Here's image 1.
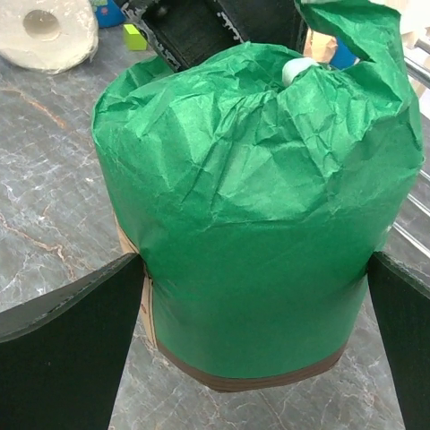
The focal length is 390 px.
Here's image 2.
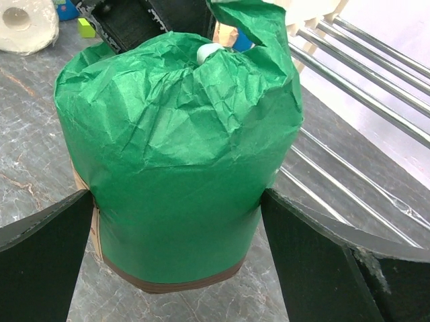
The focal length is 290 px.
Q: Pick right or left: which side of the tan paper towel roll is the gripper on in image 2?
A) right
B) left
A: A
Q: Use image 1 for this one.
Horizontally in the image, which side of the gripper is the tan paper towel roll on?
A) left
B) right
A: A
